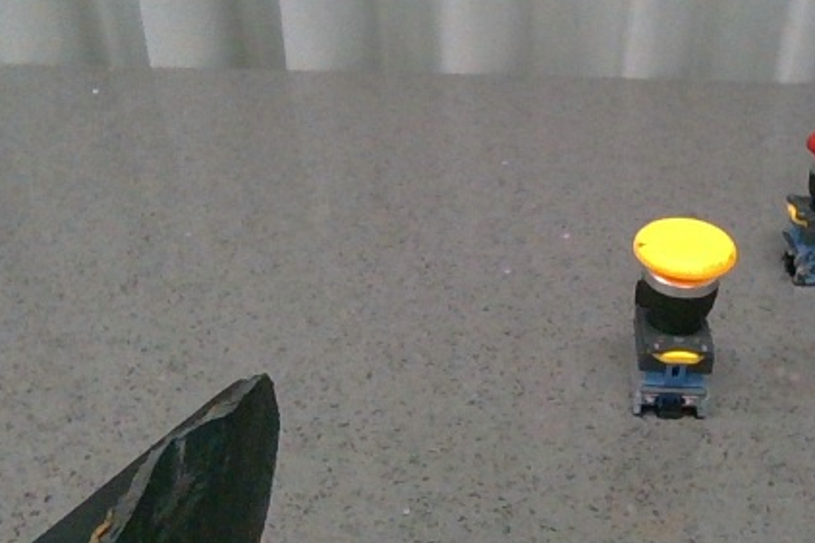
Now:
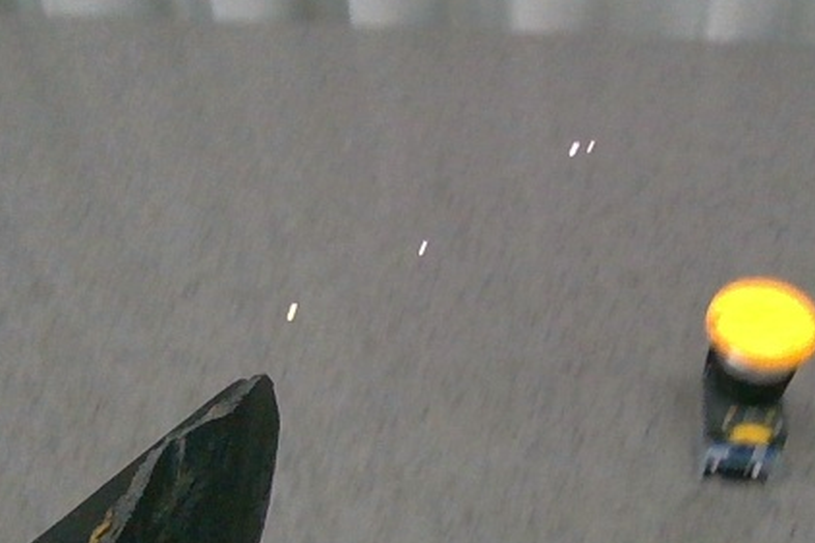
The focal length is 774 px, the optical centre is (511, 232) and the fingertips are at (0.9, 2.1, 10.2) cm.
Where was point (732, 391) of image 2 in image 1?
[661, 323]
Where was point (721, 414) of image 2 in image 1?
[651, 341]
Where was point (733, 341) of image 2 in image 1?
[658, 265]
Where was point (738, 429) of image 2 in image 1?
[668, 353]
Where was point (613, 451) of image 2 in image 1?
[553, 397]
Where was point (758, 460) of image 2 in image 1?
[689, 393]
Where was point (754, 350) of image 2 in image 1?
[677, 269]
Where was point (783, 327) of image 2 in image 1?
[702, 247]
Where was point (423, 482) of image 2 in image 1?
[369, 433]
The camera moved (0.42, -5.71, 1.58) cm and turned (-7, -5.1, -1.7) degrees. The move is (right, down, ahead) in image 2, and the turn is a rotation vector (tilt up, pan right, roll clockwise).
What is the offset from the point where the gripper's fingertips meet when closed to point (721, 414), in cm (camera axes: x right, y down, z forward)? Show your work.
Same point in image 1: (651, 341)
Lens distortion: small
Without the rotation = (651, 341) rotated by (7, 5.1, 1.7) degrees = (720, 252)
Parallax in y = 252 − 414 = -162 px
Pixels from centre = 252 − 232 = 20 px
Depth = (focal length × move down − pixels from centre × move ahead) ÷ parallax = (774 × (-5.71) − 20 × 1.58) ÷ (-162) = (-4419.54 − 31.6) ÷ (-162) = -4451.14 ÷ (-162) = 27.5 cm
Right of the camera = (x − centre x) × depth ÷ focal length = (721 − 511) × 27.5 ÷ 774 = 7.5 cm
Down from the camera = (y − centre y) × depth ÷ focal length = (414 − 232) × 27.5 ÷ 774 = 6.5 cm
From the fingertips = (right, down, depth) − fingertips = (7.5, 6.5, 27.5) − (0.9, 2.1, 10.2) = (6.6, 4.4, 17.3) cm
If I closed now, would that point be between the fingertips? no
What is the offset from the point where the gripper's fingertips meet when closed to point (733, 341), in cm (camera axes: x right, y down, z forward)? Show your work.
Same point in image 1: (658, 265)
Lens distortion: small
Without the rotation = (658, 265) rotated by (7, 5.1, 1.7) degrees = (732, 175)
Parallax in y = 175 − 341 = -166 px
Pixels from centre = 175 − 232 = -57 px
Depth = (focal length × move down − pixels from centre × move ahead) ÷ parallax = (774 × (-5.71) − (-57) × 1.58) ÷ (-166) = (-4419.54 − (-90.06)) ÷ (-166) = -4329.48 ÷ (-166) = 26.1 cm
Right of the camera = (x − centre x) × depth ÷ focal length = (733 − 511) × 26.1 ÷ 774 = 7.5 cm
Down from the camera = (y − centre y) × depth ÷ focal length = (341 − 232) × 26.1 ÷ 774 = 3.7 cm
From the fingertips = (right, down, depth) − fingertips = (7.5, 3.7, 26.1) − (0.9, 2.1, 10.2) = (6.6, 1.6, 15.9) cm
If I closed now, would that point be between the fingertips? no
